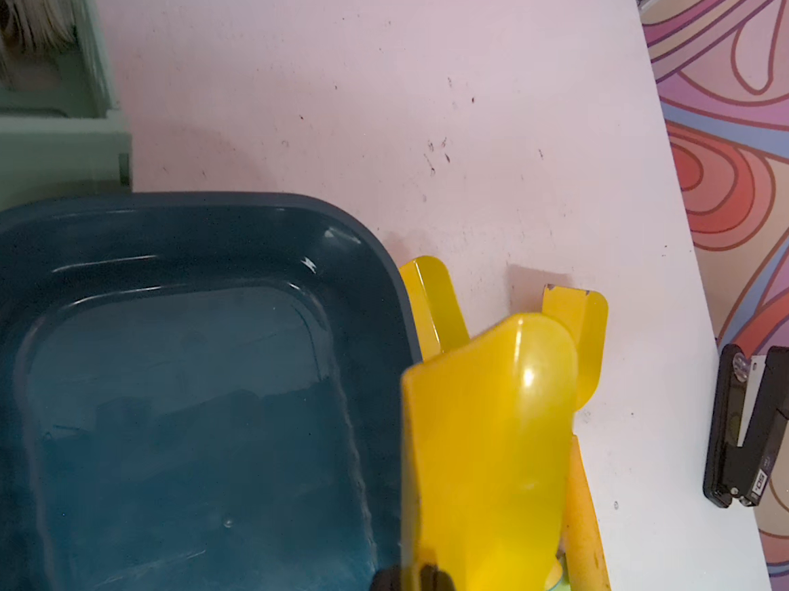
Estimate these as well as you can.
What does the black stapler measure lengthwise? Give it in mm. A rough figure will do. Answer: 138
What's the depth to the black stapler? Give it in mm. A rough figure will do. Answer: 435
